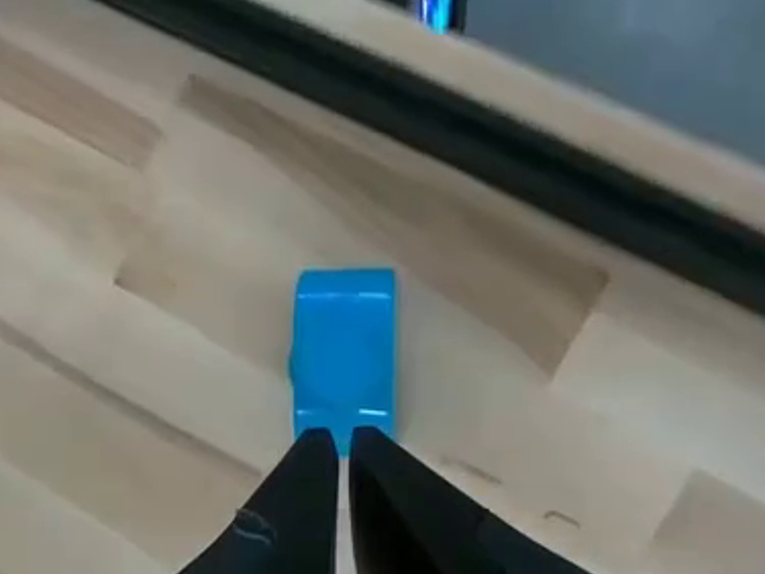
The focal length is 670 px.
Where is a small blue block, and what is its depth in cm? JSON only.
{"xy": [345, 299], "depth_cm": 21.4}
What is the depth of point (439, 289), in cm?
25.1
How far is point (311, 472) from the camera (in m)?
0.088
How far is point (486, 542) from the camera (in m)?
0.068
